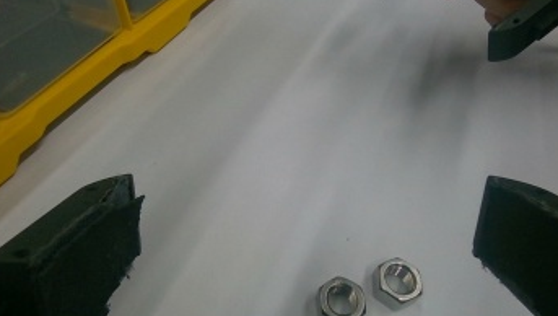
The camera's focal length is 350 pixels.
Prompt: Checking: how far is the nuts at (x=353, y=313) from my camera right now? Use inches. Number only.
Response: 6.3

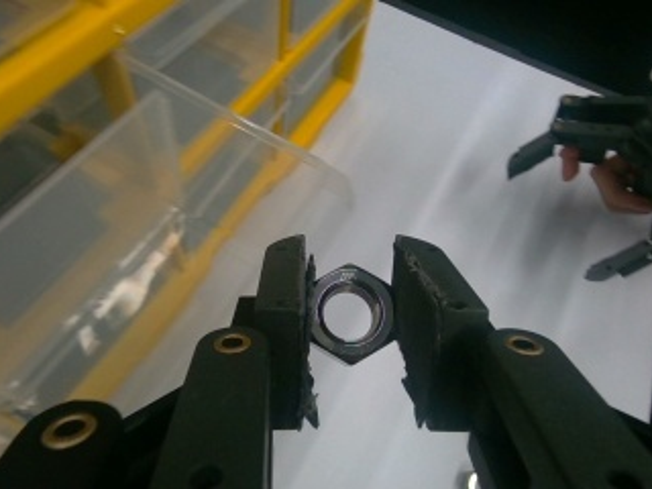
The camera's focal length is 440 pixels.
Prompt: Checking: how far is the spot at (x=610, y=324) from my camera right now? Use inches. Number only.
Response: 14.3

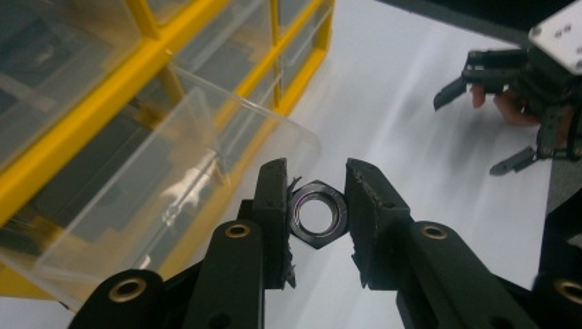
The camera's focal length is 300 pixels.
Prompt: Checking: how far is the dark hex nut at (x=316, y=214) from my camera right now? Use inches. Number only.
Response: 13.4

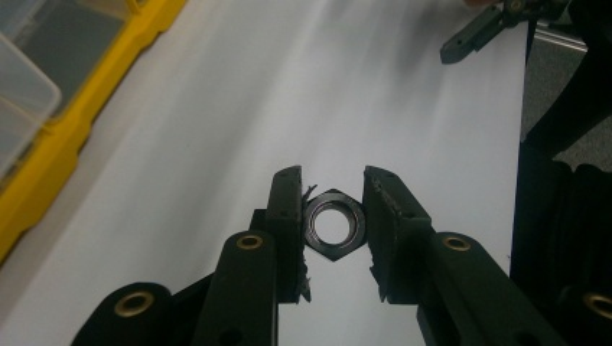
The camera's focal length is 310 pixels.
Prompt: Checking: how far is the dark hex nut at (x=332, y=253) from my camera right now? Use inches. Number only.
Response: 3.4

